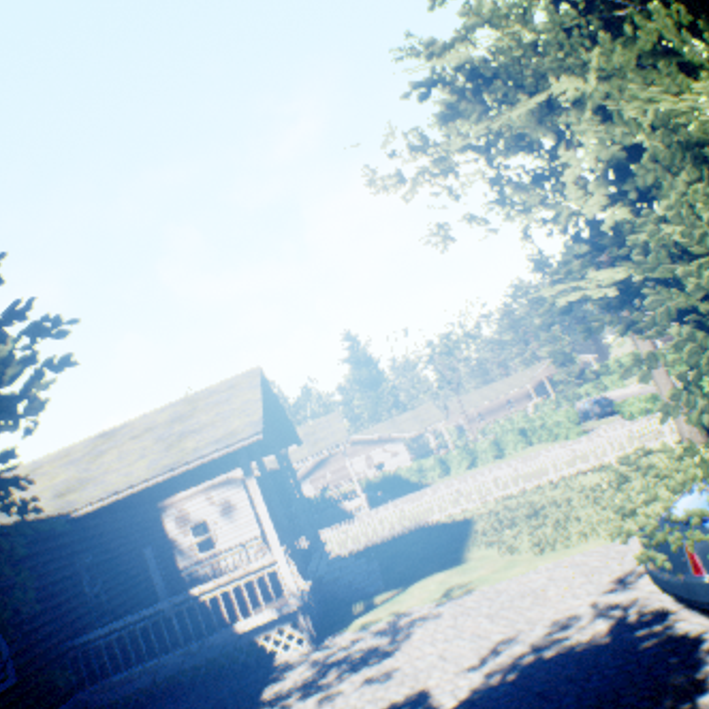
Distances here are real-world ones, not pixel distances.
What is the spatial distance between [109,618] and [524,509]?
12934mm

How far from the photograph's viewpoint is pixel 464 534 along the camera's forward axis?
2200cm

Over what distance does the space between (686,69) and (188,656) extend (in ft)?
45.0

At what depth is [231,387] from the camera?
1883 centimetres

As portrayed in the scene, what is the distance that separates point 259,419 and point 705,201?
501 inches

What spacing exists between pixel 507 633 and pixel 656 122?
31.4ft

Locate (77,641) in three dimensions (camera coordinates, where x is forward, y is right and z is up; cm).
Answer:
(1421, -579, -590)

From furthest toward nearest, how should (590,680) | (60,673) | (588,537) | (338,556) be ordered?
(338,556) → (588,537) → (590,680) → (60,673)

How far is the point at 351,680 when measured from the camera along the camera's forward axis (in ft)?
37.2

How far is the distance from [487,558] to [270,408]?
8.49 meters

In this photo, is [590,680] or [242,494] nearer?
[590,680]

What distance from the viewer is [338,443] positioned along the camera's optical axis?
140ft

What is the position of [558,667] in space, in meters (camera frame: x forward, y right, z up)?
(9.32, 2.54, -3.95)

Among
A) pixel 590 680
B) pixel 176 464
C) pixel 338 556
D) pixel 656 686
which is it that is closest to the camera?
pixel 656 686

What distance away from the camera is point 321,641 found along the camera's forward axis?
47.1 feet

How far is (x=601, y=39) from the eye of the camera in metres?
4.18

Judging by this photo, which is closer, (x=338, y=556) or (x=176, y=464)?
(x=176, y=464)

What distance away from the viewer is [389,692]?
10230mm

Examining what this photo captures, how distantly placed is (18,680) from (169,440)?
5.61 metres

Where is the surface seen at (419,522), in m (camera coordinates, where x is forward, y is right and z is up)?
(28.63, 2.47, -6.70)

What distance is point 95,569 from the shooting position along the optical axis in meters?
17.3

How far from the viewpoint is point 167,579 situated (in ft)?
73.7

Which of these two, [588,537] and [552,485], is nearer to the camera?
[588,537]
